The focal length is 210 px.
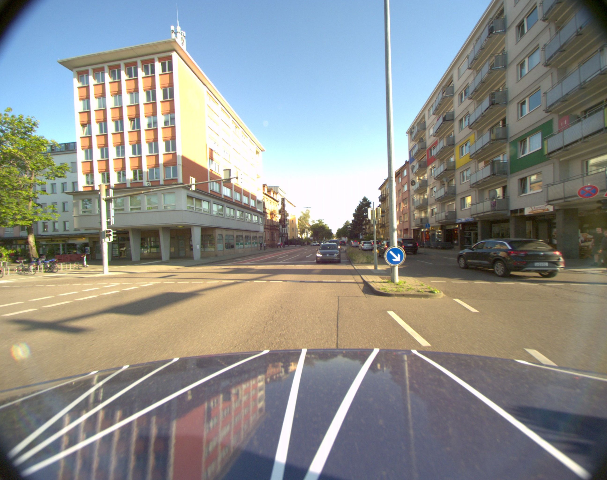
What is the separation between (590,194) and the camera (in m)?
9.48

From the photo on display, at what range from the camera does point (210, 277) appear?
448 inches

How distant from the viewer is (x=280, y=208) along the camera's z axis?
63.3 metres

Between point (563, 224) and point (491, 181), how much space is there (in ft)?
20.2

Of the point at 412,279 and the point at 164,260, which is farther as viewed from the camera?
the point at 164,260

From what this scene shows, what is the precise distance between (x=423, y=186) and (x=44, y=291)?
124 ft

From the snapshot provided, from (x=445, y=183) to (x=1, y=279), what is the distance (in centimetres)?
4219

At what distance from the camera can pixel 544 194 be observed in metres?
13.9

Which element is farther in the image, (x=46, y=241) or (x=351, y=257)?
(x=46, y=241)

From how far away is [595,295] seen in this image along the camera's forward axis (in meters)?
6.28

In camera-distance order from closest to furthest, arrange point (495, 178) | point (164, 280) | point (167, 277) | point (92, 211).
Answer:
1. point (164, 280)
2. point (167, 277)
3. point (495, 178)
4. point (92, 211)

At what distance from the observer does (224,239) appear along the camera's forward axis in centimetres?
3090

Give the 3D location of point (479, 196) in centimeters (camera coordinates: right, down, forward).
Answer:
(1664, -437, 2033)

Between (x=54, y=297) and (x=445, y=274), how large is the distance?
16.5 metres

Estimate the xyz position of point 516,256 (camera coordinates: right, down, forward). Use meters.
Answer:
(7.76, 0.52, 7.81)

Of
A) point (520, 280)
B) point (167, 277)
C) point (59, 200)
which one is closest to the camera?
point (520, 280)

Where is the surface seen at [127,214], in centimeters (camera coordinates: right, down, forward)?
(-1919, -299, 2310)

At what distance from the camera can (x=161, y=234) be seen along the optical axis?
25098 millimetres

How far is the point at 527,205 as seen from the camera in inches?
599

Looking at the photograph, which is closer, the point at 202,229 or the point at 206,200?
the point at 206,200

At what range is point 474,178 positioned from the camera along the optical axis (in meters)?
19.7

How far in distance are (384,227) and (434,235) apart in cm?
2930

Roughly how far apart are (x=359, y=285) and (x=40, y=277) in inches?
887
